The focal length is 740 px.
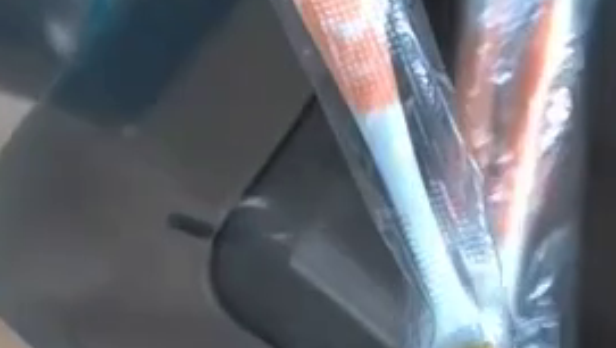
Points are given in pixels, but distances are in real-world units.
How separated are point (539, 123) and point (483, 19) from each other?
0.029 meters

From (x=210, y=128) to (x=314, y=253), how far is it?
5.4cm

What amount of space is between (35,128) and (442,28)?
0.140 m

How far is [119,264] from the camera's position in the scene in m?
0.243

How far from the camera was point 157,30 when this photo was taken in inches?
10.09

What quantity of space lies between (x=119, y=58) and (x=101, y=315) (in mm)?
84

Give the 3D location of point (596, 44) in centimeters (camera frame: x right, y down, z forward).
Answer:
(8.4, -3.8, 20.8)

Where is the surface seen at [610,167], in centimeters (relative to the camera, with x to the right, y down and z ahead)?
(8.6, -0.2, 19.8)

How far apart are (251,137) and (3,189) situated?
89 mm

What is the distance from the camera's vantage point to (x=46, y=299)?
24.9cm

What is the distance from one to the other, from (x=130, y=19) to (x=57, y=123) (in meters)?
0.042

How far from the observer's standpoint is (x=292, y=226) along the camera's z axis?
226mm

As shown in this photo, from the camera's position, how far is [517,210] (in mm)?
160

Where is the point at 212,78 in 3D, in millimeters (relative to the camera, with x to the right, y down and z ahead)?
(-29, -30, 246)

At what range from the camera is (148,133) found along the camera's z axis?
0.250 meters

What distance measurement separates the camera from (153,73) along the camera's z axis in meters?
0.253

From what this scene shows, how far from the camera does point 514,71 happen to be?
16.8 cm

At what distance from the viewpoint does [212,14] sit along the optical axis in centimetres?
25.1
